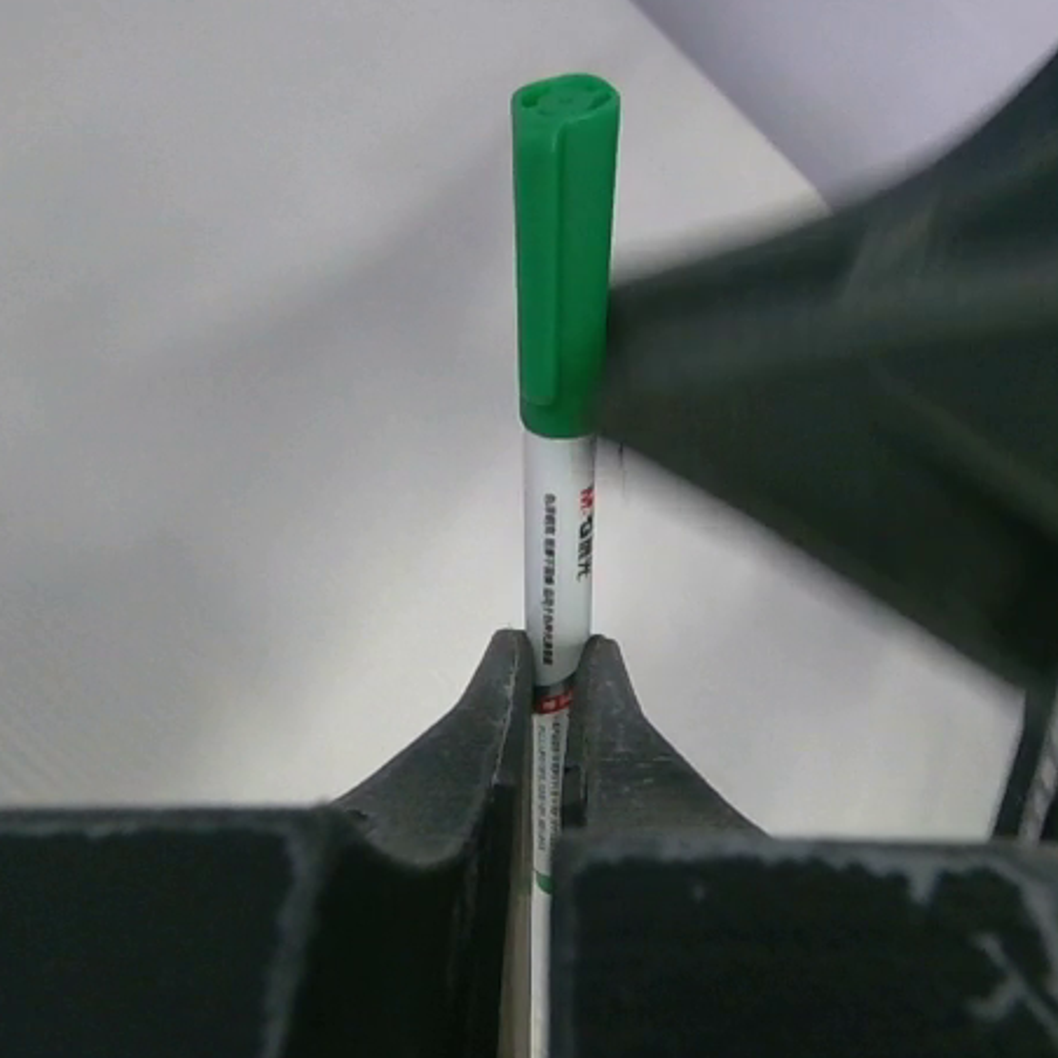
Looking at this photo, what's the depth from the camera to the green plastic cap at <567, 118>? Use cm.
9.6 centimeters
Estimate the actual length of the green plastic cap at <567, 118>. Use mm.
41 millimeters
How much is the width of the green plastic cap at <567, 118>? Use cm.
1.1 centimeters
